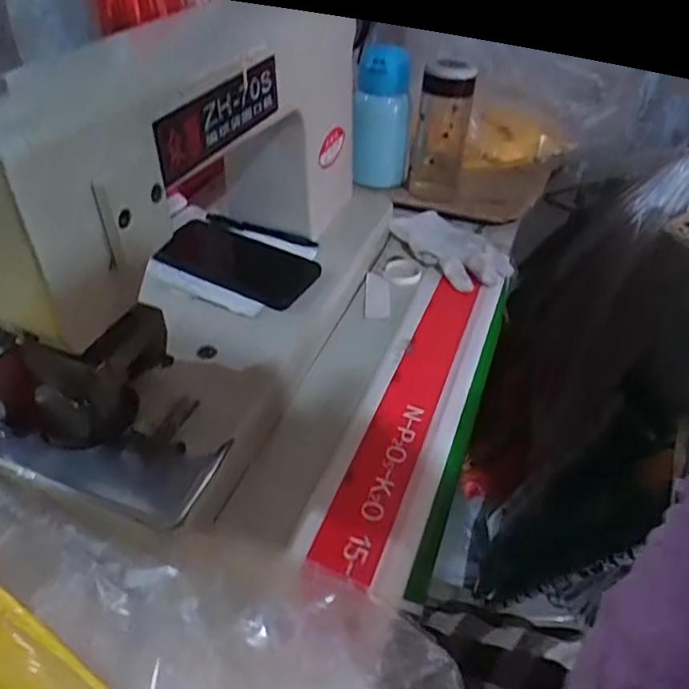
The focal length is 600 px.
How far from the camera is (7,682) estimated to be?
293 millimetres

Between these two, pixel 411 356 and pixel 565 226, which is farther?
pixel 565 226

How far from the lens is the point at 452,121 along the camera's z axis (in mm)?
832

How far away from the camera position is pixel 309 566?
16.36 inches

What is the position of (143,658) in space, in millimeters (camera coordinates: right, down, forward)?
(-120, 187, 356)

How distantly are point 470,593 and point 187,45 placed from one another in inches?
43.07

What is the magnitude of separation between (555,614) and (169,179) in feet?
3.69

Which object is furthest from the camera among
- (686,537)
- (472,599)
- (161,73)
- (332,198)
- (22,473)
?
(472,599)

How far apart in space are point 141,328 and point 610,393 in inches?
36.02

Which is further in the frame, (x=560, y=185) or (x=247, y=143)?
(x=560, y=185)

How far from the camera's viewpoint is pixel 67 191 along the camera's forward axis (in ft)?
1.07

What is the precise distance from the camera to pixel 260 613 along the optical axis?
399mm

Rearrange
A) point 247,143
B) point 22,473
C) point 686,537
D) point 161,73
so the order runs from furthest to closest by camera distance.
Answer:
point 247,143 → point 22,473 → point 161,73 → point 686,537

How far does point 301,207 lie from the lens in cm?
65.0

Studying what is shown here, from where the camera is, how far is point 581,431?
116.8 centimetres

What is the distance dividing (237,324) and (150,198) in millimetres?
203

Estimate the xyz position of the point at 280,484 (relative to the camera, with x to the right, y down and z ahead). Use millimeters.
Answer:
(-49, 107, 457)

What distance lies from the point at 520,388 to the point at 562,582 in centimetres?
32.7

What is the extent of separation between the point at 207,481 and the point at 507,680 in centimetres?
27.7

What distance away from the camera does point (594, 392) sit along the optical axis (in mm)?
1094

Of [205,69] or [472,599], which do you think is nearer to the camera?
[205,69]

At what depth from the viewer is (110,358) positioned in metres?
0.44

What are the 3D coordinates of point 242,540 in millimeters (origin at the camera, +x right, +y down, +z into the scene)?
(-71, 137, 418)
